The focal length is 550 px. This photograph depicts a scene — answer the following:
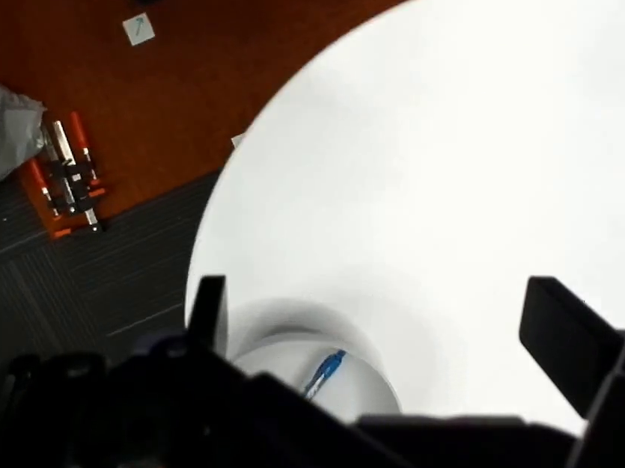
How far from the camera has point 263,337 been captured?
17.54 inches

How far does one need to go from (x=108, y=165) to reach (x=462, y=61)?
2.998 feet

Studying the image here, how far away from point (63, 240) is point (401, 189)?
3.145 ft

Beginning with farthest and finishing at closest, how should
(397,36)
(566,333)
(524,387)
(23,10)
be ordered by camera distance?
(23,10) → (524,387) → (397,36) → (566,333)

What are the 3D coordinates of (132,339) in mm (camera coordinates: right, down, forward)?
(-424, 248, 1262)

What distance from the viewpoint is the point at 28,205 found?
116.8cm

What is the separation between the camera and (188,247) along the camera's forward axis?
123.5cm

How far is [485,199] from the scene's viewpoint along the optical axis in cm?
49.0

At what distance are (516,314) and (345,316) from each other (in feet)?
0.513

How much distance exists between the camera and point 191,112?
1188mm

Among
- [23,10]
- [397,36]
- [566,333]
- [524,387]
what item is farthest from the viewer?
[23,10]

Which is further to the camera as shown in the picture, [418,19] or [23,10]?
[23,10]

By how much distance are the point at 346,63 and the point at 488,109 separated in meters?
0.128

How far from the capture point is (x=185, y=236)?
123.0 cm

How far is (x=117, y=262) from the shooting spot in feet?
4.006

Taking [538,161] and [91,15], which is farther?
[91,15]

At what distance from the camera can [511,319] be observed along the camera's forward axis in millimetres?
515

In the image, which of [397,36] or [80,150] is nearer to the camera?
[397,36]

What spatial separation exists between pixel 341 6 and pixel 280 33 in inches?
5.67

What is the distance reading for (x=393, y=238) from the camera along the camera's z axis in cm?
48.6

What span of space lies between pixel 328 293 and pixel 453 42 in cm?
23.6

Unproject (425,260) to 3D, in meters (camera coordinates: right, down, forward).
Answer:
(0.099, 0.024, 0.494)

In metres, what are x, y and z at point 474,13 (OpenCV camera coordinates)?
(0.133, -0.182, 0.466)
